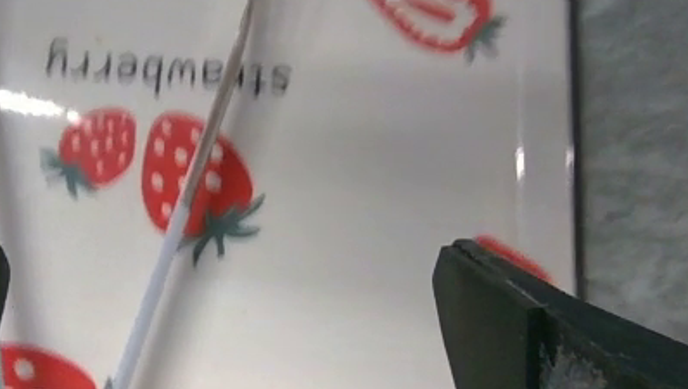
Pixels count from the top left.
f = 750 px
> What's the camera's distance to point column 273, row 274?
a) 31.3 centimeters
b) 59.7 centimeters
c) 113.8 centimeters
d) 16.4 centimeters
a) 31.3 centimeters
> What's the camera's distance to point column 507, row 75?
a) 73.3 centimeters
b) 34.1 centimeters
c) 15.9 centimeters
b) 34.1 centimeters
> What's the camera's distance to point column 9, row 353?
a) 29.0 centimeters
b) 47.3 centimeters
a) 29.0 centimeters
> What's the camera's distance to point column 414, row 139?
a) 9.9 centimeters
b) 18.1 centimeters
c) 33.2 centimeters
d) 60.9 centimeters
c) 33.2 centimeters
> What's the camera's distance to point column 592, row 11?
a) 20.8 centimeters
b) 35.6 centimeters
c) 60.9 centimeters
b) 35.6 centimeters
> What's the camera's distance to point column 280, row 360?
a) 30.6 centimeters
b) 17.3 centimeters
a) 30.6 centimeters
